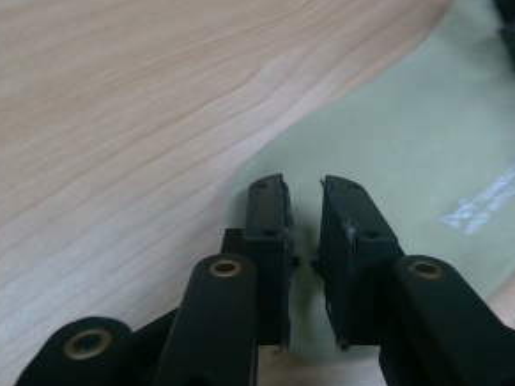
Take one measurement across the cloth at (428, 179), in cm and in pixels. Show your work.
True size ≈ 7.5 cm
Edges: (358, 90), (505, 277)
Size in the image = sqrt((505 - 358)^2 + (277 - 90)^2) = 238 px
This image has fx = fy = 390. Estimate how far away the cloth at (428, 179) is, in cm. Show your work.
Distance = focal length * true size / size in the image = 390 * 7.5 / 238 = 12.3 cm
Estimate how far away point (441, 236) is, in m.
0.10
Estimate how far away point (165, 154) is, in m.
0.12
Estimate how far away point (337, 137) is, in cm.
11.9
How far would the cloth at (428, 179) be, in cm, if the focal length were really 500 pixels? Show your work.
Distance = focal length * true size / size in the image = 500 * 7.5 / 238 = 15.8 cm
